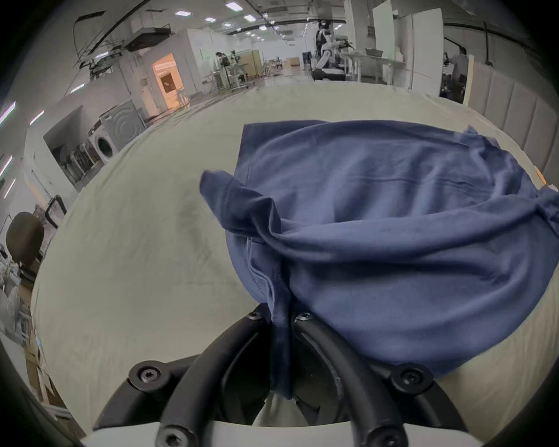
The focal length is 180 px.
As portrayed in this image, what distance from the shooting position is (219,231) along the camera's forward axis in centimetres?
13.2

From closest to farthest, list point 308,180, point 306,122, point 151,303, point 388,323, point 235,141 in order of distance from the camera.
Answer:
point 388,323, point 151,303, point 308,180, point 306,122, point 235,141

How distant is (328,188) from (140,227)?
0.649ft

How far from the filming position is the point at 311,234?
99mm

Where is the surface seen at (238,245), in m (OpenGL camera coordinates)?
(-0.027, -0.015, -0.115)

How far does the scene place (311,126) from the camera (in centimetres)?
18.0

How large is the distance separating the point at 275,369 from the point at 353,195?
12.9cm

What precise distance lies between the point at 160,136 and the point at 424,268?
24.38 inches

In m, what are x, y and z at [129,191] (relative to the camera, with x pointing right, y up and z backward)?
(-0.246, 0.054, -0.219)

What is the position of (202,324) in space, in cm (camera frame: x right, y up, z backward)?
(-4.7, -6.1, -8.9)

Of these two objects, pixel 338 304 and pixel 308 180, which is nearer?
pixel 338 304

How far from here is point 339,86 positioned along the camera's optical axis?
18.88 inches

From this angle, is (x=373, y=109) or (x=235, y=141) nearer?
(x=235, y=141)

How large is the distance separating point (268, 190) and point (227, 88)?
6.166 m

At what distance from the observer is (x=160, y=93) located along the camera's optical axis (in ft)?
14.466

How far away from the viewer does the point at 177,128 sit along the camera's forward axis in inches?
15.92

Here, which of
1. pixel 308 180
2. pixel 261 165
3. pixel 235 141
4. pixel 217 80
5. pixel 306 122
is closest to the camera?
pixel 308 180

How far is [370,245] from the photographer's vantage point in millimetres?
90

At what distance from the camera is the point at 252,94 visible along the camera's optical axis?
524 mm

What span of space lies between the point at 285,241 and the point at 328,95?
456 mm

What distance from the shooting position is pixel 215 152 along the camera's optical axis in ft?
0.736

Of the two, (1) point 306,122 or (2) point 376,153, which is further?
(1) point 306,122

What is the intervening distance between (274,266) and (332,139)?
154 mm
